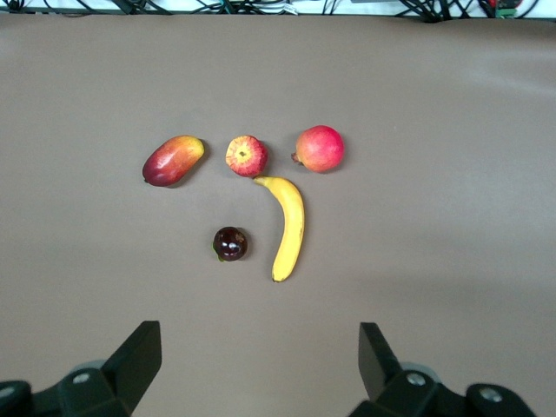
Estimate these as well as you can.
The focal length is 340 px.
sensor-to-apple seen at [246, 154] distance (inches) ... 21.8
the banana seen at [288, 195] distance from lens (inches) ... 22.6
the apple seen at [246, 154] grip opening (inches) ... 2.6
